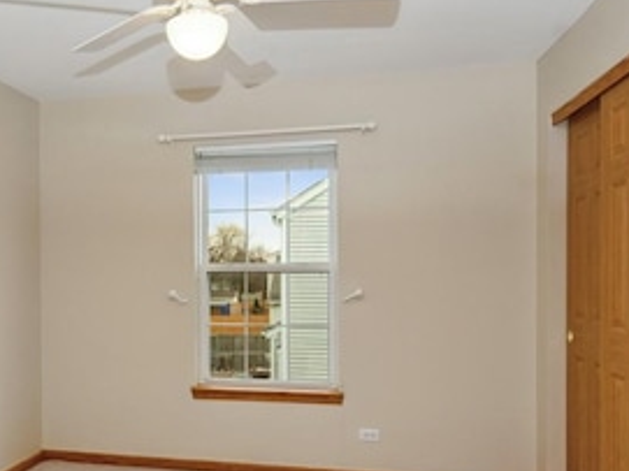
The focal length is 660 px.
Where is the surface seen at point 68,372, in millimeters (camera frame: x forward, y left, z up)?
(4164, 1673, -928)

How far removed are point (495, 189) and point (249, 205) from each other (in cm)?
145

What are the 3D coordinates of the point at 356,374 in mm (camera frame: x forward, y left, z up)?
(4093, -220, -858)

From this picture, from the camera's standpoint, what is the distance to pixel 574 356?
3.65m

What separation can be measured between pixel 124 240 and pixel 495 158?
2.30 meters

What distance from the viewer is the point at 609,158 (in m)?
3.15

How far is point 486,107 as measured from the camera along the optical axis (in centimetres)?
413

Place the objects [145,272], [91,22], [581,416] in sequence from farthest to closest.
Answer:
[145,272] > [581,416] > [91,22]

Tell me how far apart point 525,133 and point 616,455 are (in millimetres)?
1847

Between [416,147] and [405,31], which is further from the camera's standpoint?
[416,147]

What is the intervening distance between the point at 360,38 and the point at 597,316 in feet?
5.71

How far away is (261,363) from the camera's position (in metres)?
4.27

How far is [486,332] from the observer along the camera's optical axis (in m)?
4.09

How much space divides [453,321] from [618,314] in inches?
44.6

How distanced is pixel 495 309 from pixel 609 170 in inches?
46.6

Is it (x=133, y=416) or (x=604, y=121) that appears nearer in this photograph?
(x=604, y=121)

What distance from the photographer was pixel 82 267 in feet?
13.8

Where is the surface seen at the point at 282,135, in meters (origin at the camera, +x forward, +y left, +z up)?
(4.16, 0.24, 0.61)

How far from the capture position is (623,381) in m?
3.01

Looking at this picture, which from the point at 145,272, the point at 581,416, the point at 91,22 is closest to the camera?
the point at 91,22

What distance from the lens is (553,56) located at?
384cm

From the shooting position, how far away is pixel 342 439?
408cm

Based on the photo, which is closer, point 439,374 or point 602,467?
point 602,467
